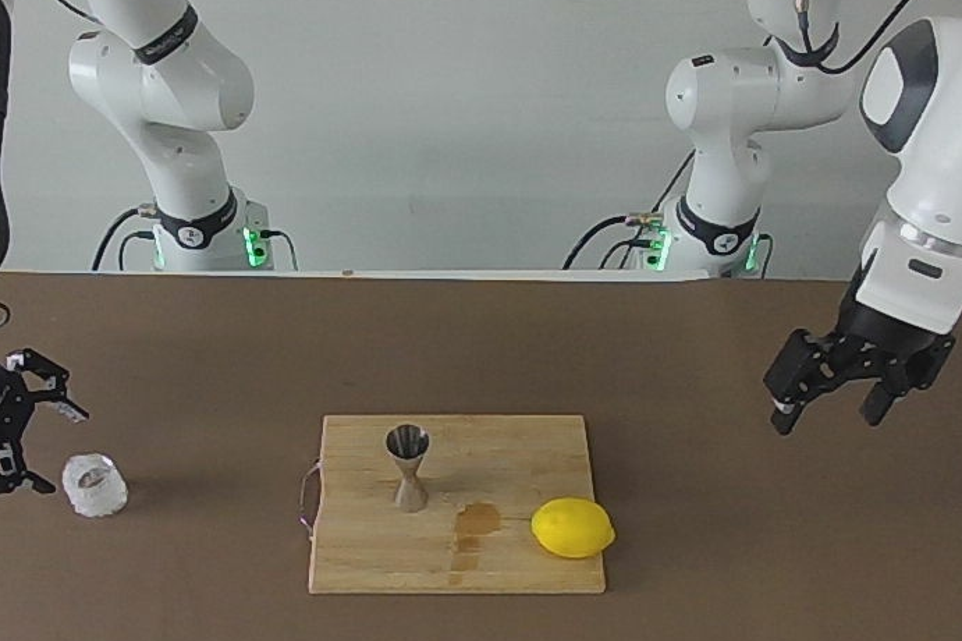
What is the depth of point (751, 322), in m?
1.200
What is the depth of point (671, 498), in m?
1.033
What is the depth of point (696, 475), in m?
1.052
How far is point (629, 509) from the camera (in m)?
1.023
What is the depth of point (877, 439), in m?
1.083
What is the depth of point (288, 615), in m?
0.939
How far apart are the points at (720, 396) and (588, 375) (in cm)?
17.5
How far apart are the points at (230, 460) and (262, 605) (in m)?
0.205
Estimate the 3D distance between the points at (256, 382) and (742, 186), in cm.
74.2
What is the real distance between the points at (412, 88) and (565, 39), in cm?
30.8
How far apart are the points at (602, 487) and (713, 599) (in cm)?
18.3
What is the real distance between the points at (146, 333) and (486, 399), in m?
0.479
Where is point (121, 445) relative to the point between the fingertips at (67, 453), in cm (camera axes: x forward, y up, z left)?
13.2, 0.8, -1.1
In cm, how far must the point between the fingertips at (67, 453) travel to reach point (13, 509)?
14.0
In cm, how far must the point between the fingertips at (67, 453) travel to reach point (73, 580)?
14.5
